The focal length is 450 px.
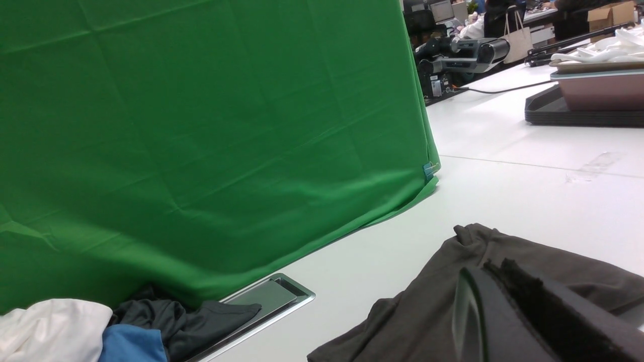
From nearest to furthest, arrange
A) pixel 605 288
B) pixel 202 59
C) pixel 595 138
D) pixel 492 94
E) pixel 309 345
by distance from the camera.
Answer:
pixel 605 288
pixel 309 345
pixel 202 59
pixel 595 138
pixel 492 94

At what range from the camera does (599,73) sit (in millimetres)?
1024

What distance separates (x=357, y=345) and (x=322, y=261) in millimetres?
269

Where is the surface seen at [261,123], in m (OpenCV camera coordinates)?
(-0.099, -0.101, 0.722)

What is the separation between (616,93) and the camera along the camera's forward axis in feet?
3.270

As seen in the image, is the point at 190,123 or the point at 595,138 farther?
the point at 595,138

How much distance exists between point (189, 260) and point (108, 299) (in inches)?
4.74

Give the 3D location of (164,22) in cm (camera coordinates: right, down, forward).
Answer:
(-21.8, -22.5, 62.6)

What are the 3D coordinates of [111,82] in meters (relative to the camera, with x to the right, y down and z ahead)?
(-0.280, -0.138, 0.605)

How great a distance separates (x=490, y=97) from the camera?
1.717 m

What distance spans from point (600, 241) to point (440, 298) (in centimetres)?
26.8

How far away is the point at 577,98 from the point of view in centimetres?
109.8

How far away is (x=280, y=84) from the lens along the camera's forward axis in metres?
0.730

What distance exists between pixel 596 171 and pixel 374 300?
53.1 cm

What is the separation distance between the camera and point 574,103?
3.642 ft

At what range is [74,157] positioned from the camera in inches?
23.50

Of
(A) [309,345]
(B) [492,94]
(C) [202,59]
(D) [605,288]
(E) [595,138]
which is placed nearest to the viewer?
(D) [605,288]

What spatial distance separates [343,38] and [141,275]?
0.497 meters

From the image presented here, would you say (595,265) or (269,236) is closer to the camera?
(595,265)

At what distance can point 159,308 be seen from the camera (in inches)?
24.70

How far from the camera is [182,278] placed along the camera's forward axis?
678 millimetres

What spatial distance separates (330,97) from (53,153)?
1.392 feet

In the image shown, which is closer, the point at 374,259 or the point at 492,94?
the point at 374,259
